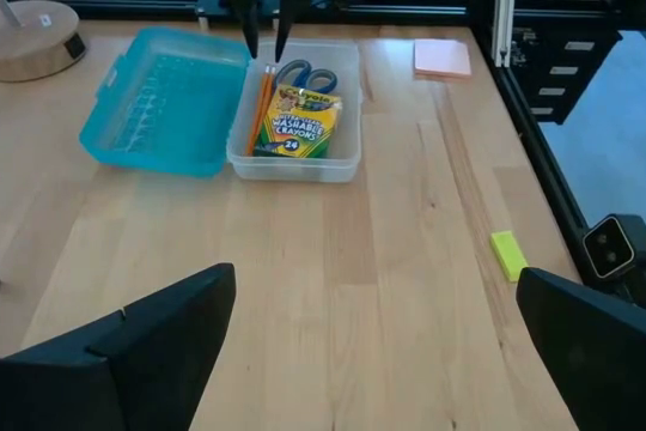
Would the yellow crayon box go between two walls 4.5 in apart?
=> yes
